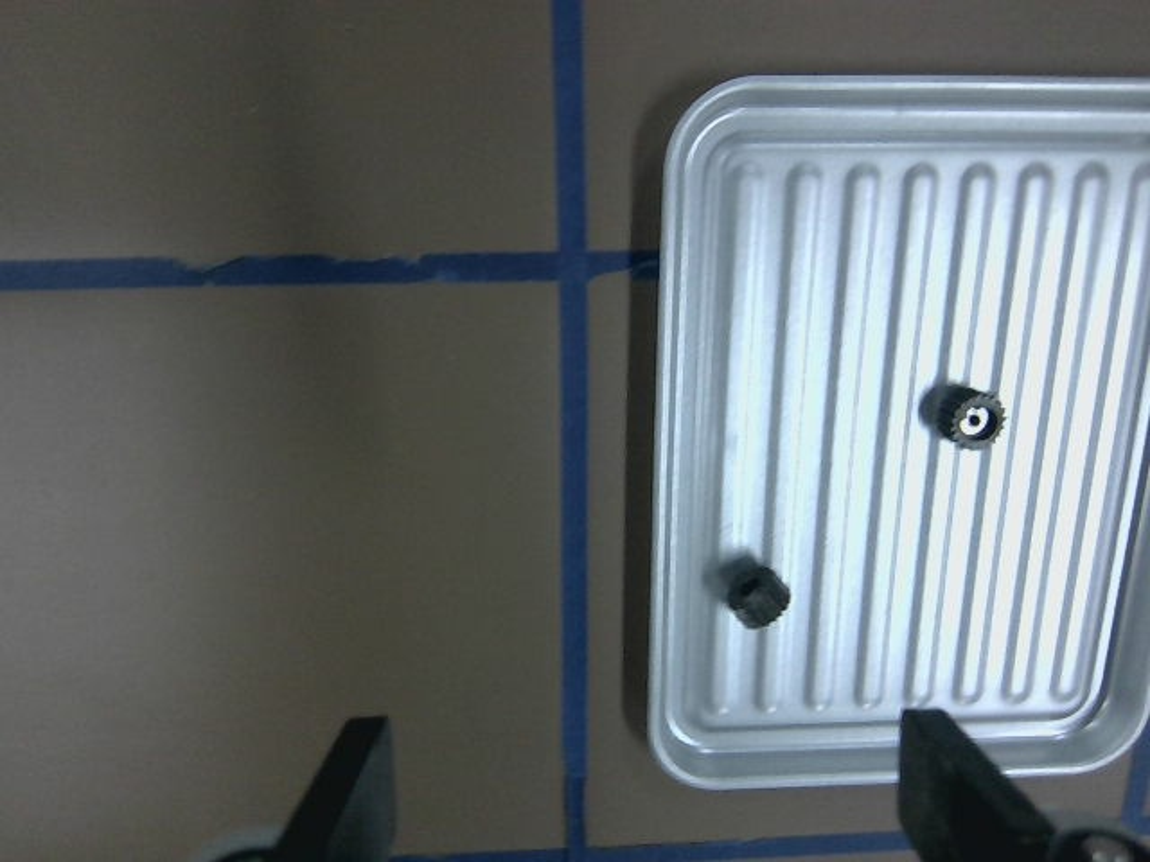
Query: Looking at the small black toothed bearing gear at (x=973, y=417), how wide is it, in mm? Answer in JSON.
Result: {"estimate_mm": 23}
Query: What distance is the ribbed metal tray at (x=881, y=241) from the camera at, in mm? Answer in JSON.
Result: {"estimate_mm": 290}
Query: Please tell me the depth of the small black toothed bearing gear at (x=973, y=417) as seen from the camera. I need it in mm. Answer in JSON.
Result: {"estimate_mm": 302}
